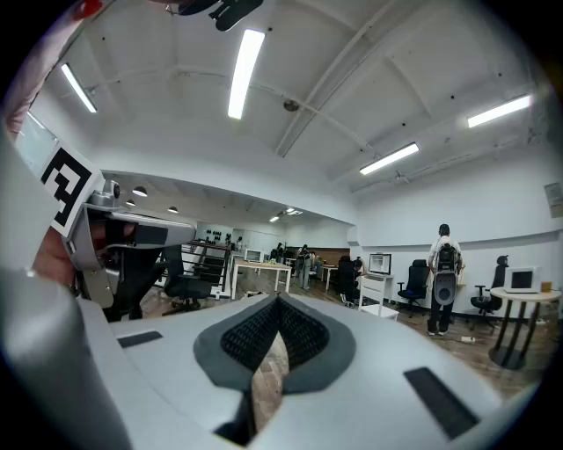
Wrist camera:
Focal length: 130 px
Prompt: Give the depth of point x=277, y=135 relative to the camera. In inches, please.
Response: about 102.1 in

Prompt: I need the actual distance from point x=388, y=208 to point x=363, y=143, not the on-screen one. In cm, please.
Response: about 184.3 cm

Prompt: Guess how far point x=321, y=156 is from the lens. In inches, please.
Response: about 116.2 in

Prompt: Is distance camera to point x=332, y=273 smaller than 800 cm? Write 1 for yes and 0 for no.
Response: 1

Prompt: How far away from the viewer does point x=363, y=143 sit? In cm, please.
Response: about 219.5 cm

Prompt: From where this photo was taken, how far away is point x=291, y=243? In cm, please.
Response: about 612.8 cm

